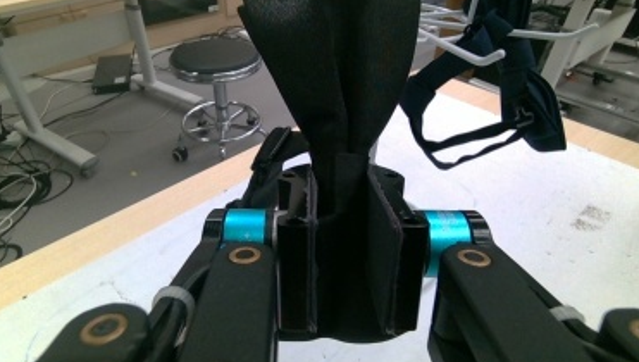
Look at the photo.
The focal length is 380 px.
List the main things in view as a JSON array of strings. ["robot gripper", "black fabric", "dark strap", "white rack prongs", "white-topped table", "round stool", "cables", "desk legs"]
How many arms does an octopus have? An octopus has eight arms.
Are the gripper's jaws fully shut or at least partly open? Partly open
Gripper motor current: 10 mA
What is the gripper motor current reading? 10 mA
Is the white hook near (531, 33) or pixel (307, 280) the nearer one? Pixel (307, 280).
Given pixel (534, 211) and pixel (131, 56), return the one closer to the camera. Pixel (534, 211).
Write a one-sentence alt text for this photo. A black robot gripper with blue joints around dark fabric above a white-topped table in a workspace.
